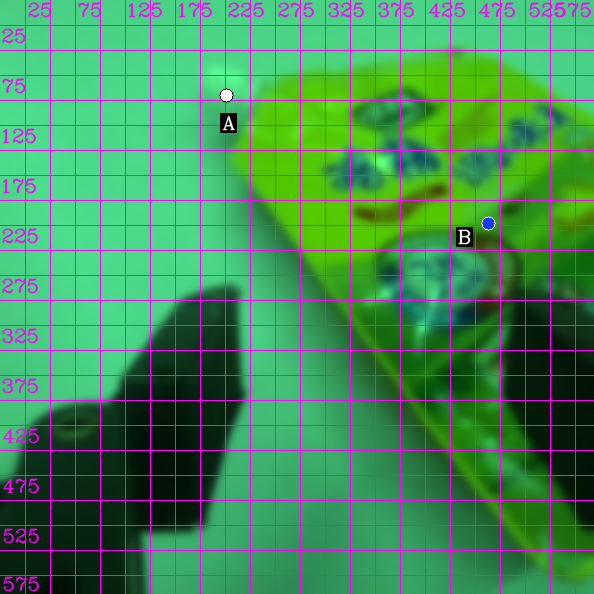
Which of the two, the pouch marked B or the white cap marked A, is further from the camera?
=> the white cap
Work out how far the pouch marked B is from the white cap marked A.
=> 10.7 centimetres
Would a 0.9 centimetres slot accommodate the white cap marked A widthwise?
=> no
